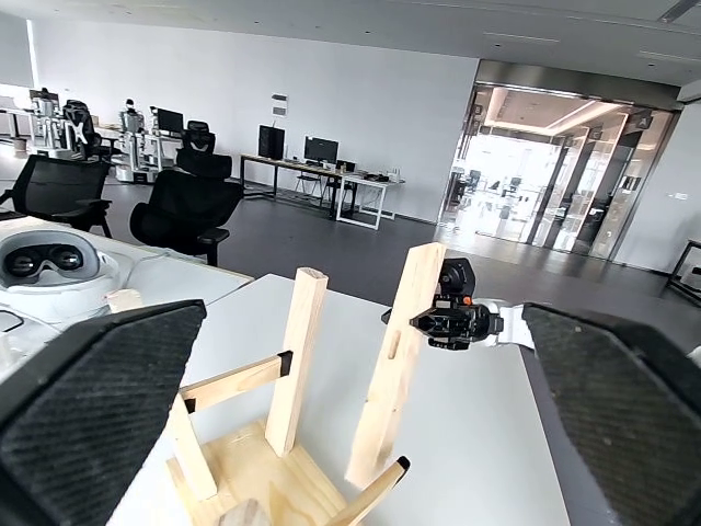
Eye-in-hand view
What distance is the spot at (152, 503) from the camera at, in inches? Answer: 13 in
Please tell me the depth of the spot at (169, 372) as seen from the camera. I need it in inches. Answer: 3 in
Measure the straight-line distance from the spot at (668, 354) to the spot at (6, 261). I need it in inches. Answer: 37 in
distance from the spot at (303, 366) to the spot at (152, 503), in inches? Answer: 8 in
I'm wondering how far the spot at (214, 510) is from the spot at (520, 338). I need it in inches. Answer: 15 in
Which of the two, the spot at (520, 338) or the spot at (214, 510), is further from the camera? Answer: the spot at (520, 338)
Let me know how far beyond the spot at (668, 354) the spot at (303, 366) sits along the viewing direction. I need it in inches. Answer: 13 in
